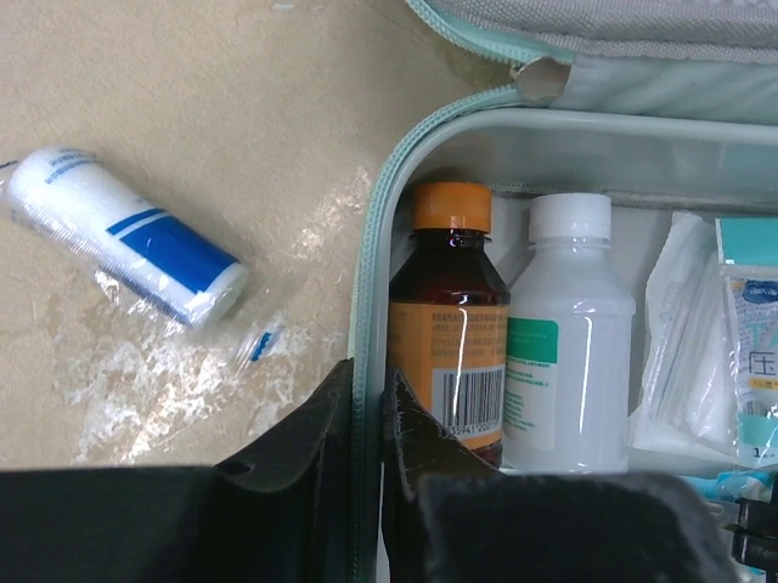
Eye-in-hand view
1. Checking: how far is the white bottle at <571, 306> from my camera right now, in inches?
6.3 in from the camera.
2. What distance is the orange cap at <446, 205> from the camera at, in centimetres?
Around 15.5 cm.
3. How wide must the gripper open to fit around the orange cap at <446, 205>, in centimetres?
Approximately 1.5 cm.
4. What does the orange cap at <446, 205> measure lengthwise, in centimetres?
Around 2.5 cm long.
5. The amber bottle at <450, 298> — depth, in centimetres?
Depth: 15.0 cm.
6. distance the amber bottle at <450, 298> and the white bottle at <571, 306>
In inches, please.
It's about 1.7 in.
